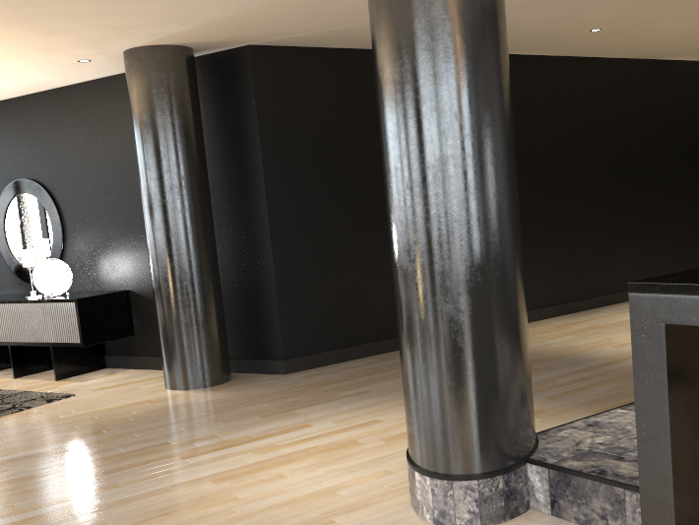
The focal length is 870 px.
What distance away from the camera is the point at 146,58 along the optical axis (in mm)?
6973

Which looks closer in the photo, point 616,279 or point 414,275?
point 414,275

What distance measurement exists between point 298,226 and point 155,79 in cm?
163

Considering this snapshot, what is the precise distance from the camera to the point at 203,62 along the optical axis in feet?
24.7

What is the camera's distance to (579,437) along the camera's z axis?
3.90 meters

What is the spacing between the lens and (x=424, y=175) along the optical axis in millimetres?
3474

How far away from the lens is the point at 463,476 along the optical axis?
139 inches

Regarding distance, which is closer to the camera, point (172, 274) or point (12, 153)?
point (172, 274)

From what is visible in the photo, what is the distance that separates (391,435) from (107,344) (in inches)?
174

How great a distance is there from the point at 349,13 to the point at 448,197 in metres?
3.32

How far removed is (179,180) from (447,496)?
422cm

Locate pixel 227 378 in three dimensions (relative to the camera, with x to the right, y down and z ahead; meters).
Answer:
(-1.02, 0.98, 7.32)

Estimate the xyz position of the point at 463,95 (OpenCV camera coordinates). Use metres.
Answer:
(0.45, -0.66, 3.44)

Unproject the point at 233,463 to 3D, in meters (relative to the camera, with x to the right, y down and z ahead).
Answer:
(-0.65, 1.13, 4.86)

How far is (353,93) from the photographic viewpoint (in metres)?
7.77

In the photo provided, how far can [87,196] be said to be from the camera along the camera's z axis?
28.1ft

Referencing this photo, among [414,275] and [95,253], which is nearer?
[414,275]

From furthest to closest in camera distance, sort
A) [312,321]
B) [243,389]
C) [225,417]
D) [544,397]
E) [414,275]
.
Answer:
[312,321] → [243,389] → [225,417] → [544,397] → [414,275]

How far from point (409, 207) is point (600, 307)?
6.52 metres

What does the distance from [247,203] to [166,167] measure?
75cm

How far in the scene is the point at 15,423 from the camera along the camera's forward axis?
6535 mm

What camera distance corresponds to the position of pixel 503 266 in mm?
3570

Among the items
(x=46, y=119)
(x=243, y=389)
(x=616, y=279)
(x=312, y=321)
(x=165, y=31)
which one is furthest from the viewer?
(x=616, y=279)
